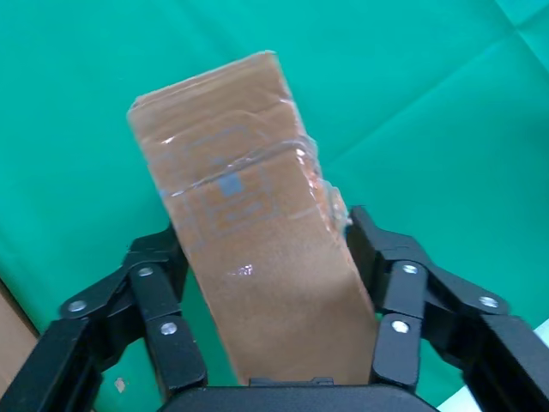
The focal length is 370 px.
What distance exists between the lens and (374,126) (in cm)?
37.8

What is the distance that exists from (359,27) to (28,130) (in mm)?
324

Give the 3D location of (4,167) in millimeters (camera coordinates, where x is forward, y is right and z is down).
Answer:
(315, -242, -34)

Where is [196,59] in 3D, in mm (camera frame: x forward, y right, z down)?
(342, -72, -136)

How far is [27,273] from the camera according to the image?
32.5 cm

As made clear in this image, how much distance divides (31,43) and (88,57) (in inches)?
1.99

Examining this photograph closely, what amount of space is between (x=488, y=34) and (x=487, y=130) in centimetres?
9.7

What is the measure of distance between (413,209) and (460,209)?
0.171 feet

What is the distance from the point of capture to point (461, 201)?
1.312 ft

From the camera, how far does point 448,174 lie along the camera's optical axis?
15.58 inches

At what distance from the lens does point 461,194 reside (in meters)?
0.400

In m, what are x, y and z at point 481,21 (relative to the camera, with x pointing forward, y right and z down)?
(0.394, 0.209, -0.186)

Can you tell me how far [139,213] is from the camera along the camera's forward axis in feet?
1.112

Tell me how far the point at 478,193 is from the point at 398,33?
182 mm

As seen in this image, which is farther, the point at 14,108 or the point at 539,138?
the point at 539,138

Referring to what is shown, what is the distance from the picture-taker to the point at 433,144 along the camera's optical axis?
391 millimetres

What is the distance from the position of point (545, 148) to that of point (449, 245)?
0.147 m

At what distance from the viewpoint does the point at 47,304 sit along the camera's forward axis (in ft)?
1.082

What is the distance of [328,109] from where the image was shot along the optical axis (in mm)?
368
